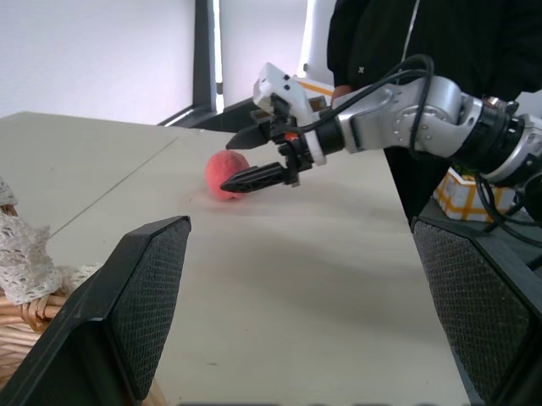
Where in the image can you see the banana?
This image doesn't seem to have a banana in it.
What is the true 3D distance from point 437,292 to point 172,266, in mm?
70 mm
Along the viewing direction, how far away is point 168,298, in mm?
84 mm
